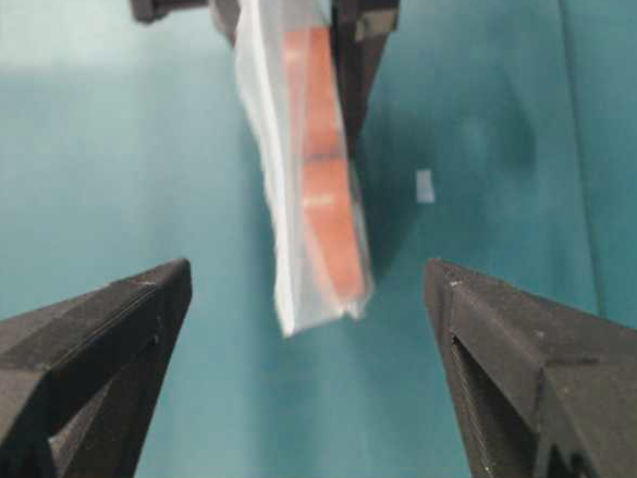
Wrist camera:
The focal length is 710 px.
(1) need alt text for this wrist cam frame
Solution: A clear plastic wrapper with orange contents is held by a dark gripper above a teal surface, seen between two dark gripper fingers.
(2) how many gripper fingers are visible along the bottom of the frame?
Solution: Two gripper fingers are visible there.
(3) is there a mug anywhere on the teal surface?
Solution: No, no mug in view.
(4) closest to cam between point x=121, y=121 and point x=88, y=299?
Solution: point x=88, y=299
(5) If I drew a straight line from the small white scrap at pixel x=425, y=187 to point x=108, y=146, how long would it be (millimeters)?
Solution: The distance is about 186mm.
